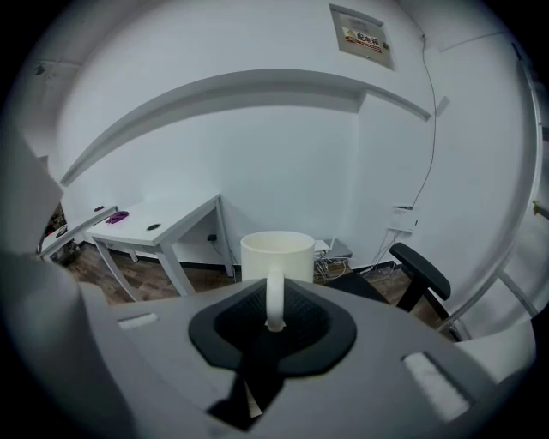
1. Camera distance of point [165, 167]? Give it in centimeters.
75.5 cm
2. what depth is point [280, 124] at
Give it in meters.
0.671 m
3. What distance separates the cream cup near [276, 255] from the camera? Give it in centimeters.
10.7 cm
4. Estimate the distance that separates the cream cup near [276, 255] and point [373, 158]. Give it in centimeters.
95.8 cm
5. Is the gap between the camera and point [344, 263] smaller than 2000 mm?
yes
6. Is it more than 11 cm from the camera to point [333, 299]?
no
